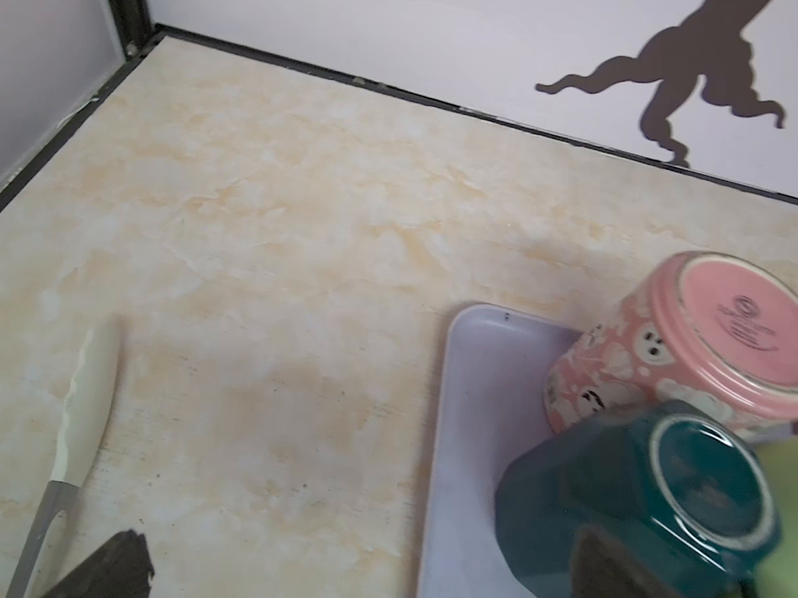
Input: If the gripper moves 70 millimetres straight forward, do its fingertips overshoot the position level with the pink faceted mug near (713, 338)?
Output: no
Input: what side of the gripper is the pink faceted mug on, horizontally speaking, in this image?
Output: right
